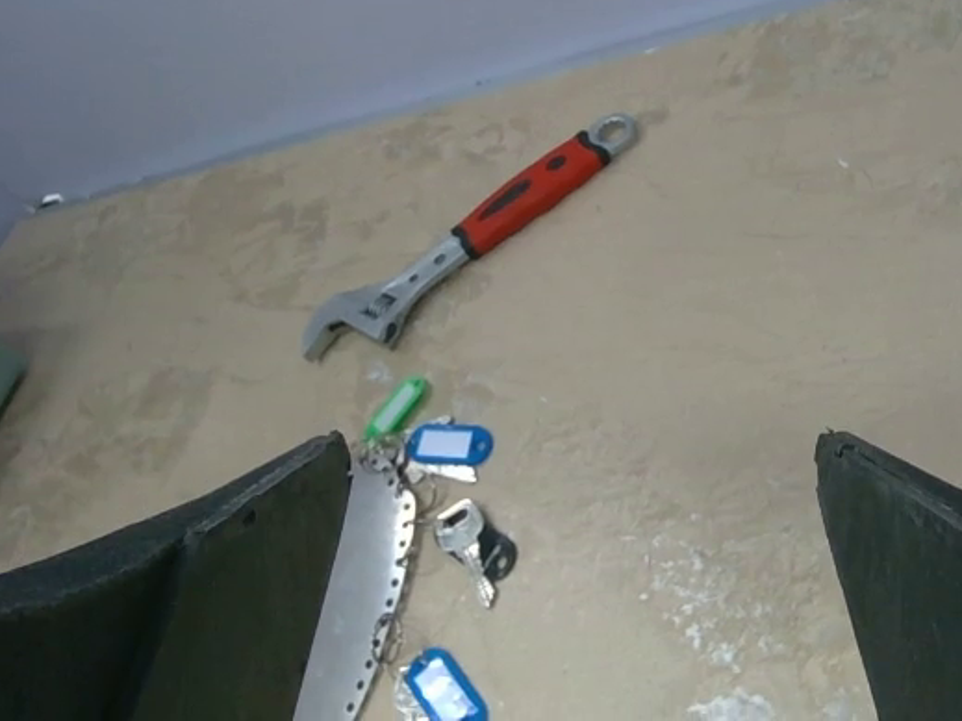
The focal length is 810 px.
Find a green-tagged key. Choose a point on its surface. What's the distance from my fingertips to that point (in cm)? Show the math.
Where the fingertips would meet: pixel (582, 430), depth ~ 14.8 cm
Green-tagged key: pixel (390, 416), depth ~ 46.1 cm
Forward = object depth - fingertip depth = 46.1 - 14.8 = 31.3 cm
Right of the fingertips ~ -11.4 cm
Down from the fingertips ~ 4.8 cm
Straight-line distance = sqrt(forward**2 + right**2 + down**2) = sqrt(31.3**2 + (-11.4)**2 + 4.8**2) = 33.7 cm
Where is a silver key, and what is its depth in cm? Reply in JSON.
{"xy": [460, 521], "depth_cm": 40.0}
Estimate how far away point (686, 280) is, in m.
0.439
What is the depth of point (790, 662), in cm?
31.3
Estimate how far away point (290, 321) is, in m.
0.555
